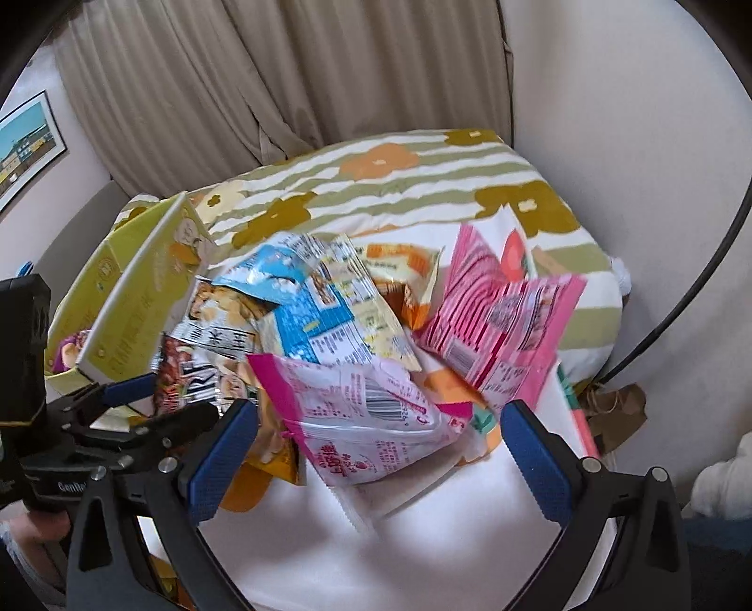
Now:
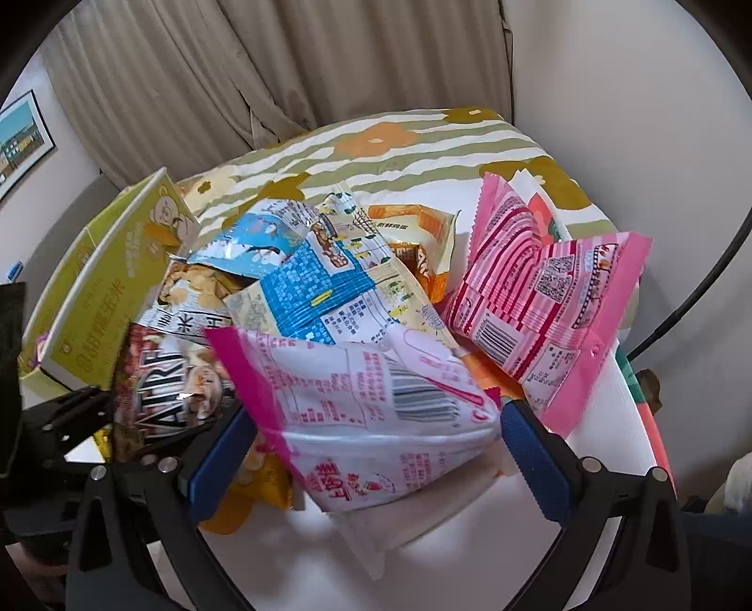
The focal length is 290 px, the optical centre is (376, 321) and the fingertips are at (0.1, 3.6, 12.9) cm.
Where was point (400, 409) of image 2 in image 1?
[370, 410]
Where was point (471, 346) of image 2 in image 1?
[442, 362]
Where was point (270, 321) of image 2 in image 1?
[278, 340]
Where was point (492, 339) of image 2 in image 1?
[457, 357]
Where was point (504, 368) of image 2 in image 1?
[467, 379]
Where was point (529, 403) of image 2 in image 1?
[490, 407]
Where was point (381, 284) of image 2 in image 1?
[360, 317]
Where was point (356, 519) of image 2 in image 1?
[351, 492]
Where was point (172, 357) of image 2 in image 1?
[205, 367]
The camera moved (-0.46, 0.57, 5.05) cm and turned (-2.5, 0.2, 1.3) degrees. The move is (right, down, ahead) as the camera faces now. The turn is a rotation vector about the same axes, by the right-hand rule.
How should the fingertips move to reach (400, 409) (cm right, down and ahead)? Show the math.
Same point in image 1: (370, 410)
Lens distortion: too large to triangulate
Depth by eye ≈ 9.1 cm
Right of the camera = (x - centre x) * depth / focal length = (400 - 376) * 9.1 / 290 = 0.8 cm
Down from the camera = (y - centre y) * depth / focal length = (409 - 321) * 9.1 / 290 = 2.8 cm
From the fingertips = (right, down, depth) - fingertips = (0.8, 2.8, 9.1) - (0.1, 3.6, 12.9) = (0.7, -0.8, -3.8) cm
Between the fingers? maybe
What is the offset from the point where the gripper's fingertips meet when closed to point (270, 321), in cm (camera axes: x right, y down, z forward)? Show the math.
Same point in image 1: (278, 340)
Lens distortion: too large to triangulate
Depth by eye ≈ 12.8 cm
Right of the camera ≈ -4.9 cm
Down from the camera ≈ 0.0 cm
From the fingertips = (right, down, depth) - fingertips = (-4.9, 0.0, 12.8) - (0.1, 3.6, 12.9) = (-5.0, -3.6, -0.1) cm
Between the fingers? no
